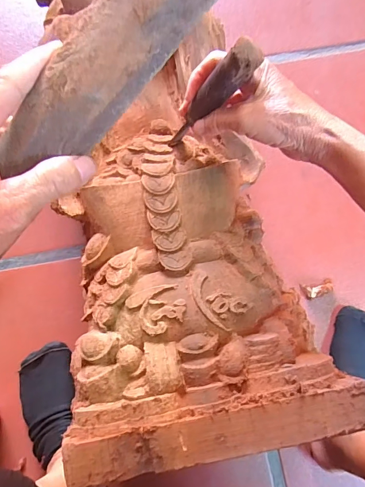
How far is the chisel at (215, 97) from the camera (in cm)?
35.2
